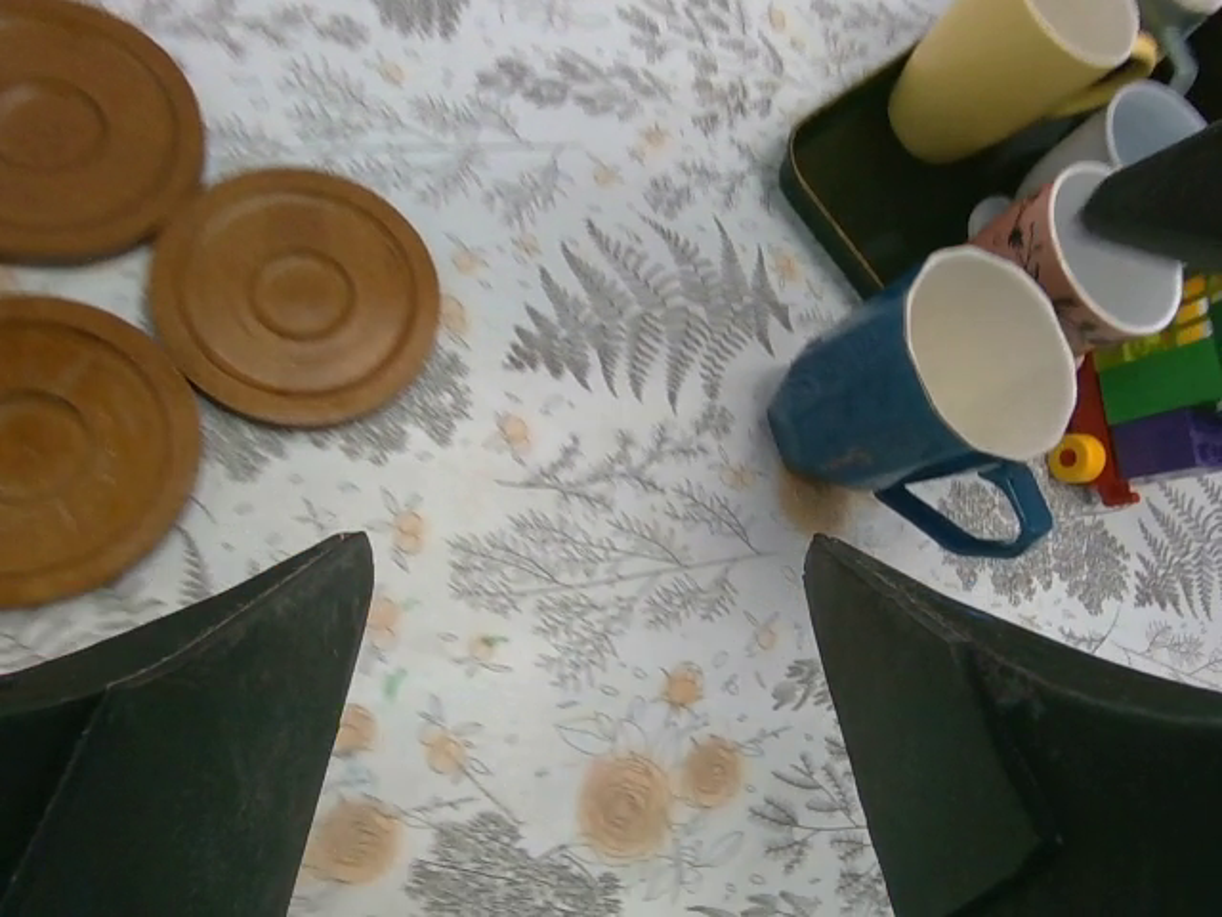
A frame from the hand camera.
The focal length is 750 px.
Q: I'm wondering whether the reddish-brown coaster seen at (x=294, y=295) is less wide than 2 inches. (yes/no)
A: no
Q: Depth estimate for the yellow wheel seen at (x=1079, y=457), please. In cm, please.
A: 41.3
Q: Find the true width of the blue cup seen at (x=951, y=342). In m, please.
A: 0.093
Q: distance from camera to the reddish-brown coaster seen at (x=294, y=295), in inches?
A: 11.7
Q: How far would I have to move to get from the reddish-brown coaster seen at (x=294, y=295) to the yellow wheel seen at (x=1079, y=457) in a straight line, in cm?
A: 41.1
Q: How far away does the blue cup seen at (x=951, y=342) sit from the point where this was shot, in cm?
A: 29.9
